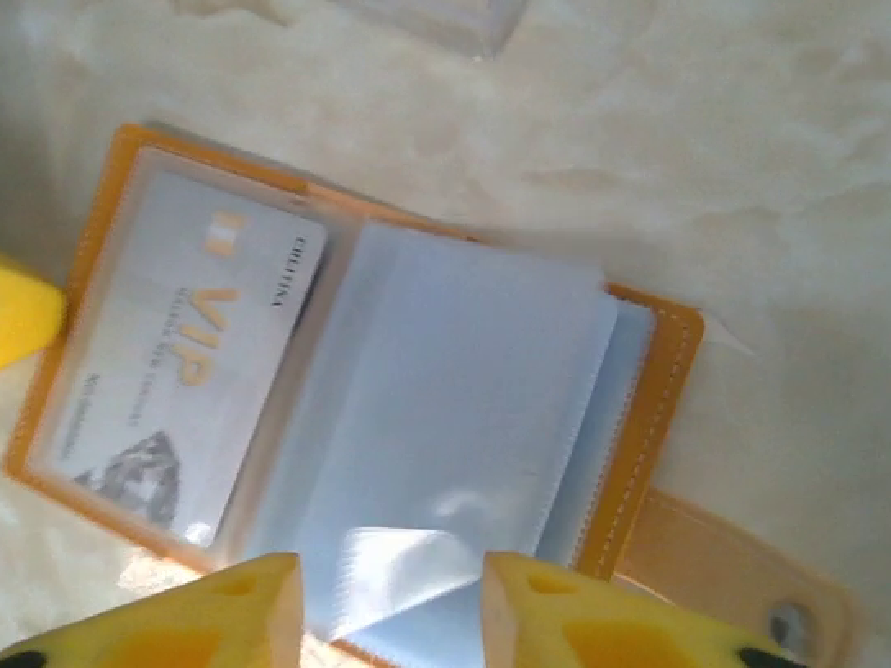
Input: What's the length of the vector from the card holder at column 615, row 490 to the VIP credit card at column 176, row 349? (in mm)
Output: The distance of the card holder at column 615, row 490 from the VIP credit card at column 176, row 349 is about 111 millimeters.
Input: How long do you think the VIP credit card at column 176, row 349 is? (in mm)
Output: Lengthwise, the VIP credit card at column 176, row 349 comes in at around 86 millimeters.
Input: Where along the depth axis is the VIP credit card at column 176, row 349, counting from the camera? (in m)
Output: Along the camera's viewing axis, the VIP credit card at column 176, row 349 is 0.165 meters out.
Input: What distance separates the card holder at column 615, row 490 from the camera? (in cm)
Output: The depth of the card holder at column 615, row 490 is 14.2 centimeters.
